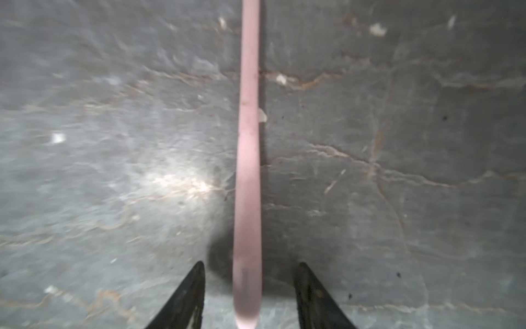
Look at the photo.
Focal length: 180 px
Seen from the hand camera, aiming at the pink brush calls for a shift up.
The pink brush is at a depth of 73 millimetres.
